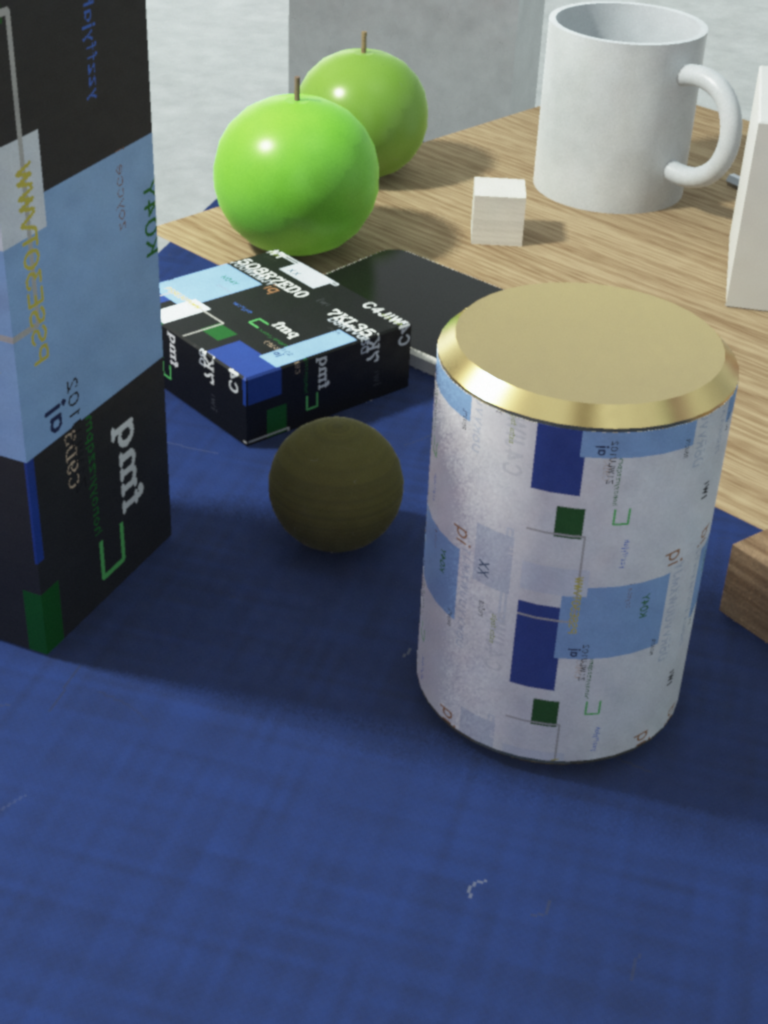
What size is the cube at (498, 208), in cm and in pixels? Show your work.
True size ≈ 3.2 cm
Opposite edges: (496, 244), (500, 178)
Size in the image = √((500 - 496)² + (244 - 178)²) = 66 px
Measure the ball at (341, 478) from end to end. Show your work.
True size ≈ 4.2 cm
Opposite edges: (288, 532), (383, 437)
Size in the image = √((383 - 288)² + (532 - 437)²) = 134 px
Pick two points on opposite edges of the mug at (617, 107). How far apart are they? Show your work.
True size ≈ 10.0 cm
Opposite edges: (541, 100), (741, 119)
Size in the image = √((741 - 541)² + (119 - 100)²) = 201 px
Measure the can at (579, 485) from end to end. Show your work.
True size ≈ 12.6 cm
Opposite edges: (562, 764), (593, 284)
Size in the image = √((593 - 562)² + (764 - 284)²) = 481 px
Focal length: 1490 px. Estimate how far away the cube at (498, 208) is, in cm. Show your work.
Depth = focal length × true size / size in the image = 1490 × 3.2 / 66 = 72.2 cm
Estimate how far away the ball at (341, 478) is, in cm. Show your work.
Depth = focal length × true size / size in the image = 1490 × 4.2 / 134 = 46.7 cm
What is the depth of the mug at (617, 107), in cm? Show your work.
Depth = focal length × true size / size in the image = 1490 × 10.0 / 201 = 74.1 cm
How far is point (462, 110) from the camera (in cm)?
264.0
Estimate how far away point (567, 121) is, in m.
0.71
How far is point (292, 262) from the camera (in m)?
0.60
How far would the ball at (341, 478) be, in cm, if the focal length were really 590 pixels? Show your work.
Depth = focal length × true size / size in the image = 590 × 4.2 / 134 = 18.5 cm
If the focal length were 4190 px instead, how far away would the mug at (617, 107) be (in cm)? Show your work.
Depth = focal length × true size / size in the image = 4190 × 10.0 / 201 = 208.5 cm
